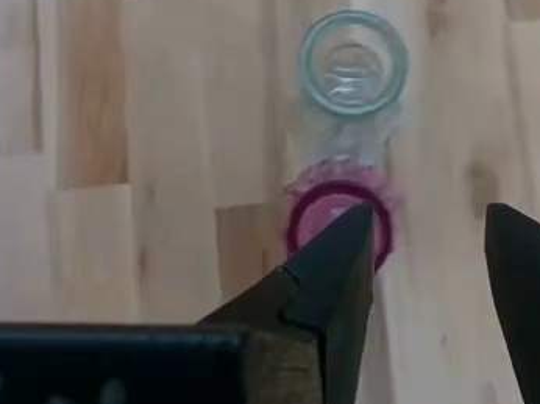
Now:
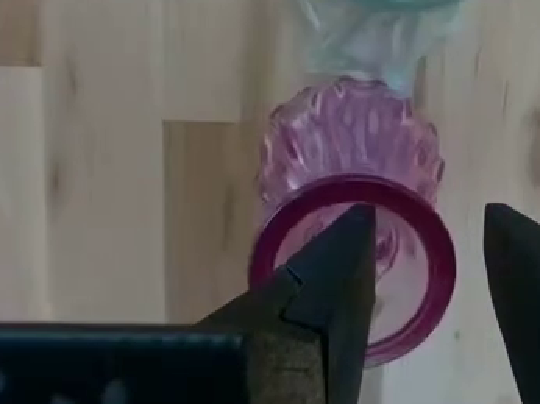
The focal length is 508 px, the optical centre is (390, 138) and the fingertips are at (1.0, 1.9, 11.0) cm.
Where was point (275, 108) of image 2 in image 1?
[287, 186]
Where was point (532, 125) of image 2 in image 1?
[470, 177]
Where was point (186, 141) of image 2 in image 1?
[230, 220]
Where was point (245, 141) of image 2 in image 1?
[271, 215]
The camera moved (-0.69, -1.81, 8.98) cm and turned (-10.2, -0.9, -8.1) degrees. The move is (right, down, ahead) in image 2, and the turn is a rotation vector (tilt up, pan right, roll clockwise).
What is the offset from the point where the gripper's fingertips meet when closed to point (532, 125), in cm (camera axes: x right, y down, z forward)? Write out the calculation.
Same point in image 1: (470, 177)
Lens distortion: small
Without the rotation = (470, 177) rotated by (10.2, 0.9, 8.1) degrees = (478, 98)
Disparity in x = 478 - 532 = -54 px
Pixels from centre = 478 - 390 = 88 px
Depth = (focal length * move right - pixels from centre * move ahead) / disparity = (508 * (-0.69) - 88 * 8.98) / (-54) = (-350.52 - 790.24) / (-54) = -1140.76 / (-54) = 21.1 cm
Right of the camera = (x - centre x) * depth / focal length = (532 - 390) * 21.1 / 508 = 5.9 cm
Down from the camera = (y - centre y) * depth / focal length = (125 - 138) * 21.1 / 508 = -0.5 cm
From the fingertips = (right, down, depth) - fingertips = (5.9, -0.5, 21.1) - (1.0, 1.9, 11.0) = (4.9, -2.4, 10.1) cm
Between the fingers? no
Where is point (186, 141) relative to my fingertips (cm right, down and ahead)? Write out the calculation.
Same point in image 1: (230, 220)
Lens distortion: small
Without the rotation = (230, 220) rotated by (10.2, 0.9, 8.1) degrees = (237, 107)
Disparity in x = 237 - 186 = 51 px
Pixels from centre = 237 - 390 = -153 px
Depth = (focal length * move right - pixels from centre * move ahead) / disparity = (508 * (-0.69) - (-153) * 8.98) / 51 = (-350.52 - (-1373.94)) / 51 = 1023.42 / 51 = 20.1 cm
Right of the camera = (x - centre x) * depth / focal length = (186 - 390) * 20.1 / 508 = -8.1 cm
Down from the camera = (y - centre y) * depth / focal length = (141 - 138) * 20.1 / 508 = 0.1 cm
From the fingertips = (right, down, depth) - fingertips = (-8.1, 0.1, 20.1) - (1.0, 1.9, 11.0) = (-9.1, -1.8, 9.1) cm
Between the fingers? no
